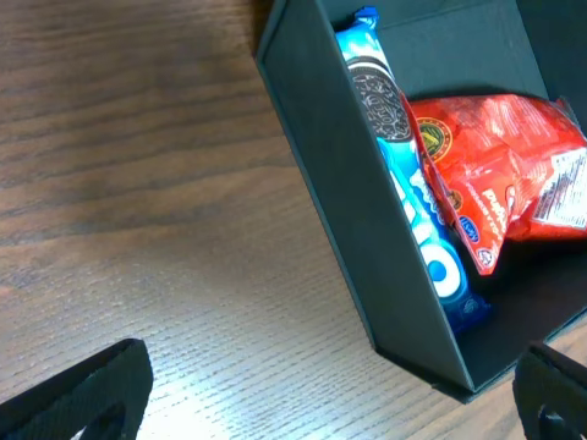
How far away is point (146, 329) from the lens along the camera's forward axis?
0.653ft

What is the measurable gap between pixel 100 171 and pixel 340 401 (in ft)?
0.571

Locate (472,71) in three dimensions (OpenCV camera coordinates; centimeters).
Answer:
(12.1, -10.0, 25.7)

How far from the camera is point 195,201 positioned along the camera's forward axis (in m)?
0.208

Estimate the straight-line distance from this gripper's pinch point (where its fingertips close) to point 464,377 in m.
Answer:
0.087

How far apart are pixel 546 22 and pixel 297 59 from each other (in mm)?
196

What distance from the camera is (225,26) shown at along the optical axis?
0.714ft

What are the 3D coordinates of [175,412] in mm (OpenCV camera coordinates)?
(-58, 95, 200)

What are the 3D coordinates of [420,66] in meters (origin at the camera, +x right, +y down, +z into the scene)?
(0.081, -0.098, 0.246)

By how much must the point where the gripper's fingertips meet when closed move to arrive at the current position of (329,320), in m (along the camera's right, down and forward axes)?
(0.013, 0.023, 0.128)

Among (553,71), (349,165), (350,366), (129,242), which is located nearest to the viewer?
(349,165)

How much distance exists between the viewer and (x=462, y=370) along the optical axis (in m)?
0.151

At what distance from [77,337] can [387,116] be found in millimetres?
178

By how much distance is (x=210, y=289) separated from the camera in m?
0.208

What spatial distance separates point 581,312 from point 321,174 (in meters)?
0.141

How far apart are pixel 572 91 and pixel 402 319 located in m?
0.209

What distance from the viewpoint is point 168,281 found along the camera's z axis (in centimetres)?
20.3

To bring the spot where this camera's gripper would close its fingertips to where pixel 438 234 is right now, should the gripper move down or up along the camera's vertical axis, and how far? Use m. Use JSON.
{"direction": "up", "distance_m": 0.027}

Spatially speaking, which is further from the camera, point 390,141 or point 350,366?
point 350,366

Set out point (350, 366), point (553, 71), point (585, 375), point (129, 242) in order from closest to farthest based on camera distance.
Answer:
point (585, 375)
point (129, 242)
point (350, 366)
point (553, 71)

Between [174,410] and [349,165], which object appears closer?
[349,165]

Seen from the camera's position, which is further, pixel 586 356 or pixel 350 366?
pixel 586 356

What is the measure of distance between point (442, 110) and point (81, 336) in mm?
218

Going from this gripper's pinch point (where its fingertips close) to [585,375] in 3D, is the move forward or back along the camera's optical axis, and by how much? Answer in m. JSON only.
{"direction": "back", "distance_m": 0.026}

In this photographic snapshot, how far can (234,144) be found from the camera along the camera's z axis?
21.5 cm

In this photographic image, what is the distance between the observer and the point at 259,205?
21.6 cm

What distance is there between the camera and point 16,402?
0.220 ft
